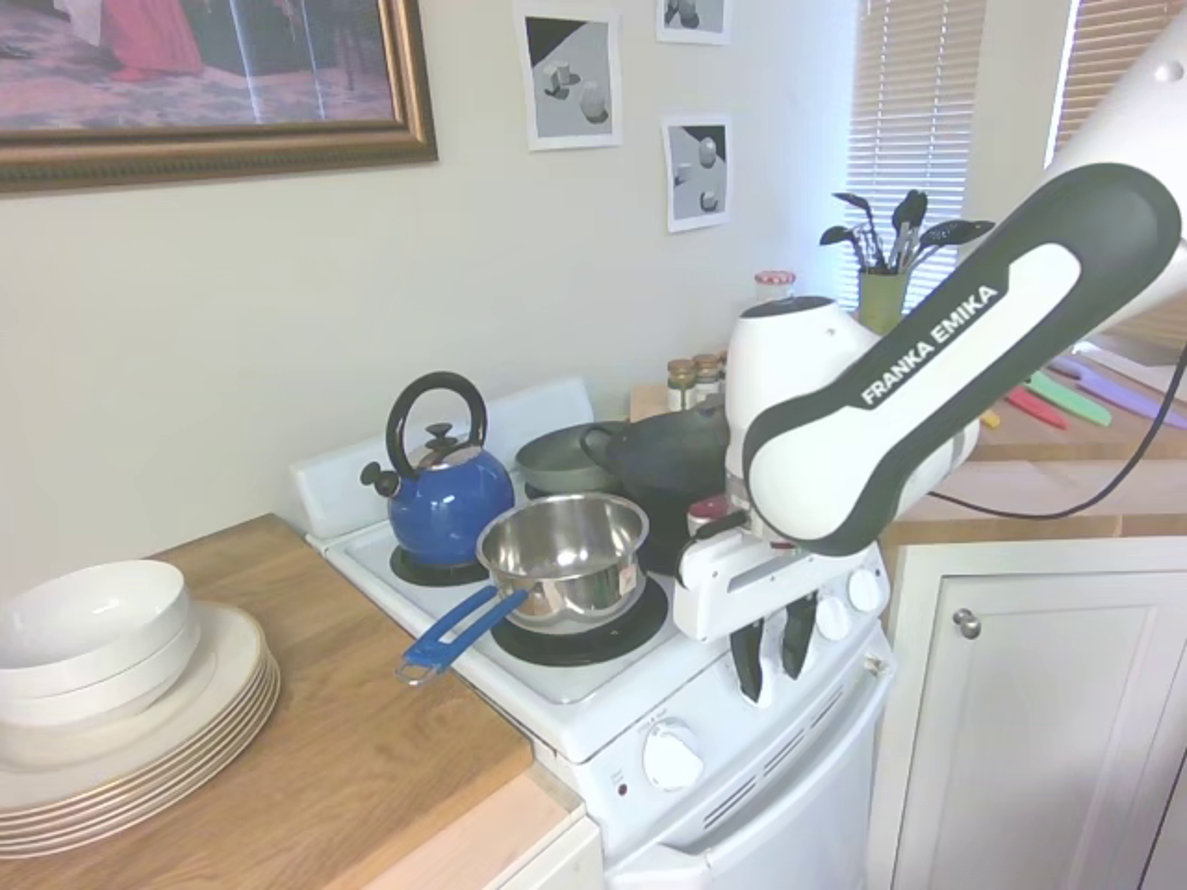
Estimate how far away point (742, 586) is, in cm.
57.2
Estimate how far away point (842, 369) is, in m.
0.500
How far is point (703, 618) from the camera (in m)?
0.558
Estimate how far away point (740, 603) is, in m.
0.577
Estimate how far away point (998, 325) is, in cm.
34.0
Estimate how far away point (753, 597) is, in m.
0.583
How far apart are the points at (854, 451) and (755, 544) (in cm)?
18.7
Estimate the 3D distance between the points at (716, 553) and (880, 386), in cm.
21.2
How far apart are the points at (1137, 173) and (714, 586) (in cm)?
36.0
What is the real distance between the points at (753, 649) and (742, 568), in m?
0.092
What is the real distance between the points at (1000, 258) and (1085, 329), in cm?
4.9
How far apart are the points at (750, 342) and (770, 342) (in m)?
0.017
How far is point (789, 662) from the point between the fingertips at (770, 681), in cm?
2.4
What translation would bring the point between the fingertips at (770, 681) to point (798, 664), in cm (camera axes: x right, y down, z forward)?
2.4, -1.6, -0.4
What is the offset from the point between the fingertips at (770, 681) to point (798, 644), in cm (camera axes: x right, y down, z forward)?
2.2, -3.7, -1.4
